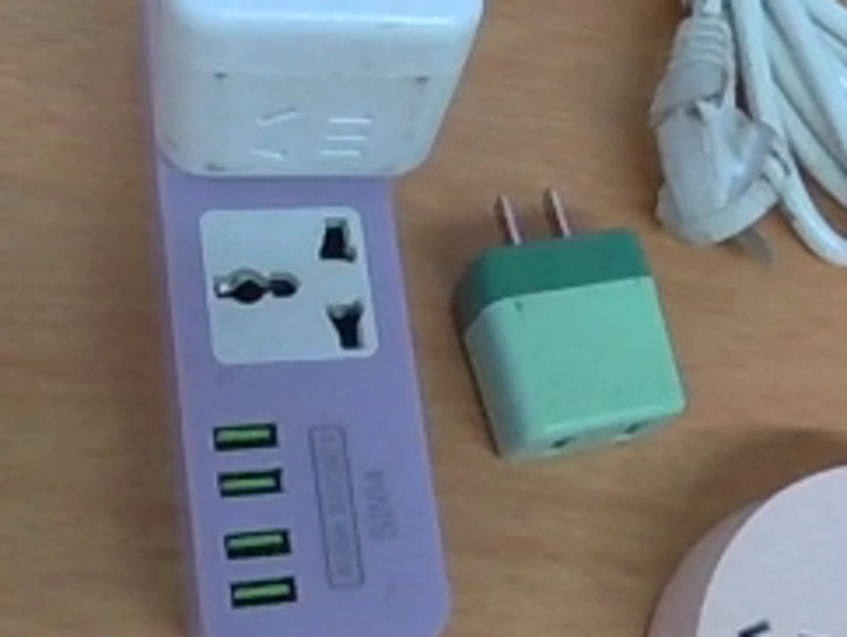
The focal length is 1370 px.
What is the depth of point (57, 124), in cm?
31.1
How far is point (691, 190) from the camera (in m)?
0.321
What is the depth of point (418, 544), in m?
0.273
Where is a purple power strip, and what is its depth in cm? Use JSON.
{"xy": [306, 481], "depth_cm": 27.1}
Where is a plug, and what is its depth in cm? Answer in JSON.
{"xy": [565, 330], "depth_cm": 30.1}
